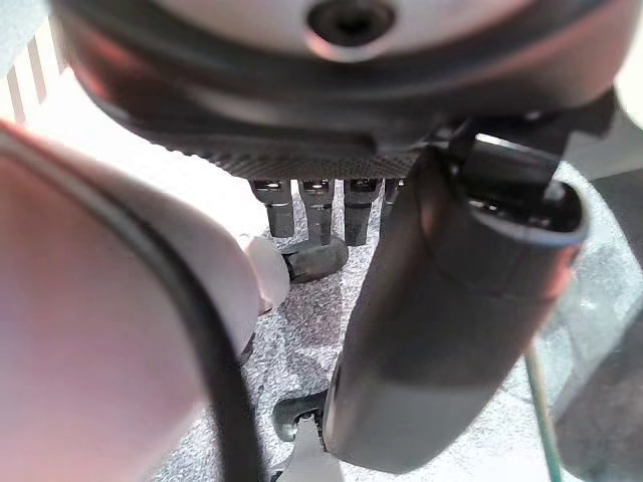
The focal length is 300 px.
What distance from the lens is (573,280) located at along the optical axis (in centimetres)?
58.0

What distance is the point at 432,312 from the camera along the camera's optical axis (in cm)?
6.5

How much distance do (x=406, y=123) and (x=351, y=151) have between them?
0.050ft

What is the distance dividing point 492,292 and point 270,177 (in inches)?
2.59

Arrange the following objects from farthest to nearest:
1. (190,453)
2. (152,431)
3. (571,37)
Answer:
(190,453)
(152,431)
(571,37)

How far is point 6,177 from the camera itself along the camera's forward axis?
3.10 inches

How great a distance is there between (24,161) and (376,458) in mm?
131

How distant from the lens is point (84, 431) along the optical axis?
0.08 m

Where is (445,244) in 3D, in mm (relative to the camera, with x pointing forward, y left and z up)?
(58, -21, 1)

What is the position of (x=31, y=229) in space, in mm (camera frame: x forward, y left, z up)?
(78, 78, 6)

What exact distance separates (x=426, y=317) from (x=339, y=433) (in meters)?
0.05

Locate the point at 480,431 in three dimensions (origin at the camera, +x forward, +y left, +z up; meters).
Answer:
(0.577, -0.273, -0.340)

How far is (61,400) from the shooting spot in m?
0.07

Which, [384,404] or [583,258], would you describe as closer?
[384,404]

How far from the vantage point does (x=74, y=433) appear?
75mm

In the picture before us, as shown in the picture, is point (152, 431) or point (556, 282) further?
point (152, 431)

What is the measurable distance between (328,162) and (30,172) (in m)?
0.08

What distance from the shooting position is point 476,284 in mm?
57

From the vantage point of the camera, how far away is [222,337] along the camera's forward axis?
77 mm

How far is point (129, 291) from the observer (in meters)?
0.10

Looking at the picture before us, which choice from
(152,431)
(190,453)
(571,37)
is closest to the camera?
(571,37)

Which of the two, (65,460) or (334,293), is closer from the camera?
(65,460)
